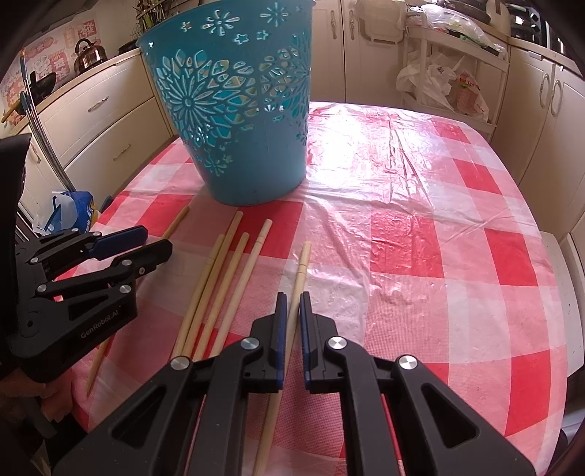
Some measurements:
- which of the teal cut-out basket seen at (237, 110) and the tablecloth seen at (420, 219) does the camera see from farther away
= tablecloth
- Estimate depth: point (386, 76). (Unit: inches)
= 26.9
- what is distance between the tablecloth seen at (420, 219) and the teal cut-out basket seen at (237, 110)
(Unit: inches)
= 6.1
